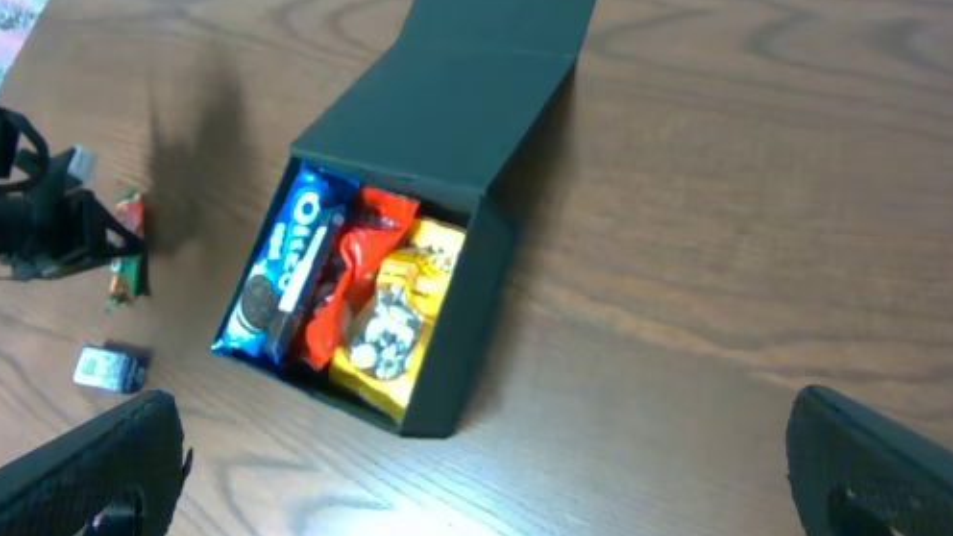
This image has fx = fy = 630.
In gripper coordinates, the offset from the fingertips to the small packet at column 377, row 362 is 0.078m left, 0.236m down and 0.316m forward.
